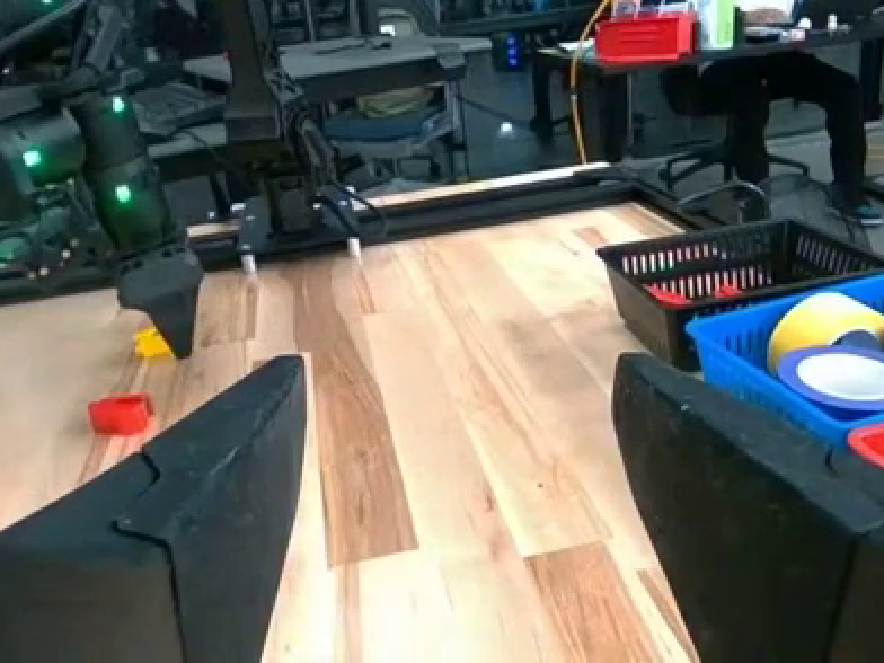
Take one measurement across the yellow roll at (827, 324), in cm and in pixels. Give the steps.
True size ~ 5.6 cm
Endpoints: (770, 338), (880, 313)
Size in pixels = sqrt((880 - 770)**2 + (338 - 313)**2) = 113 px
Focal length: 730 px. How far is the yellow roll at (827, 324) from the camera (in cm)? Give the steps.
Depth = focal length * true size / size in pixels = 730 * 5.6 / 113 = 36.2 cm
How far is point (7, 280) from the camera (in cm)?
74.5
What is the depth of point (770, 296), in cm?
43.1
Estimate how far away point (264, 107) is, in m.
0.675
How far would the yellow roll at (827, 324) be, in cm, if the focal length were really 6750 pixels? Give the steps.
Depth = focal length * true size / size in pixels = 6750 * 5.6 / 113 = 334.5 cm
